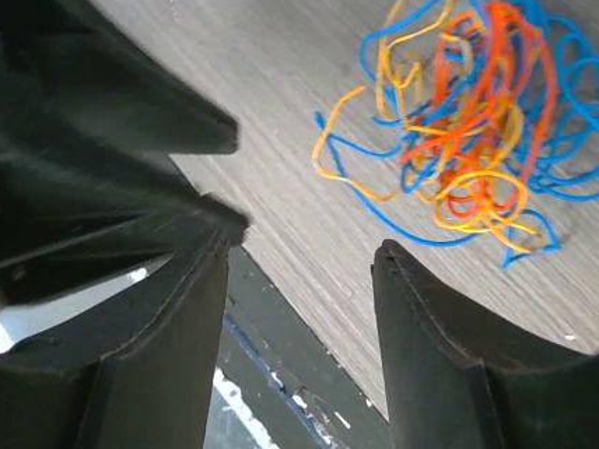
How far is point <69, 116> from where the picture was taken, in centimeters? -> 19.3
point <358, 189> or point <311, 439> nearer to camera -> point <358, 189>
Find the depth of point <69, 344>. Use centimeters. -> 7.5
What is the Euclidean distance between point <311, 288> and point <69, 344>, in centimeters? -> 25.0
